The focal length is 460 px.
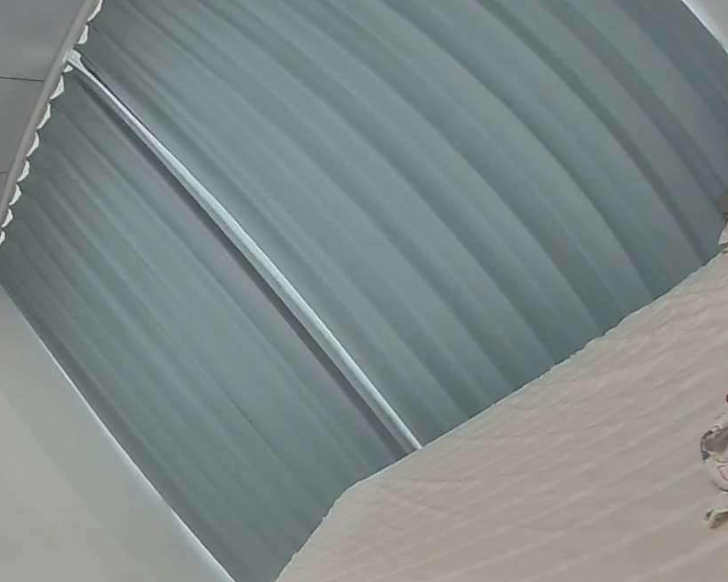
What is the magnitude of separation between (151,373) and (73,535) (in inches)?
43.76

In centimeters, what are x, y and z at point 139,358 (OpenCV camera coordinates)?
(-120.4, 31.7, 226.7)

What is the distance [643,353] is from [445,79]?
1.122 m

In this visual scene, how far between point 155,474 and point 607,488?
2.516m

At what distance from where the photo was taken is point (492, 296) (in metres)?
1.694

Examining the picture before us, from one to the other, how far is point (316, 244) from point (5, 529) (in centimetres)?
227.1

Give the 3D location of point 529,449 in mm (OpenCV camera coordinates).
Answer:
(367, 319, 940)

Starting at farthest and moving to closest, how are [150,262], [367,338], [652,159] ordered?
[150,262] > [367,338] > [652,159]

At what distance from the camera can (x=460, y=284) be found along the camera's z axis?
67.88 inches

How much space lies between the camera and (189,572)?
2181mm

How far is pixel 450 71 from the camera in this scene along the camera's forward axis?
1.624 metres

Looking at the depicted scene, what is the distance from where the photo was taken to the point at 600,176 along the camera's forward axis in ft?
5.027

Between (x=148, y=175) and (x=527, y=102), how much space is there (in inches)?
63.17

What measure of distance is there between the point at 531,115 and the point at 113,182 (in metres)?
1.861

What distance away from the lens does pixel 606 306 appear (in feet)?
5.165

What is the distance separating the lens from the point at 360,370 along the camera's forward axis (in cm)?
189.1

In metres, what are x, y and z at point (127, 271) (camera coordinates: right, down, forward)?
(-1.191, -0.150, 2.194)

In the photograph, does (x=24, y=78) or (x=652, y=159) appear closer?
(x=652, y=159)

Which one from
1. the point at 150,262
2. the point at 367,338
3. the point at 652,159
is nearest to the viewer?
the point at 652,159

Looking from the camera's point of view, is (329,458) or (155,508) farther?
(155,508)

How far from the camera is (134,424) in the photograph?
7.760 feet

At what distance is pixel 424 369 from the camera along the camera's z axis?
180.8 centimetres
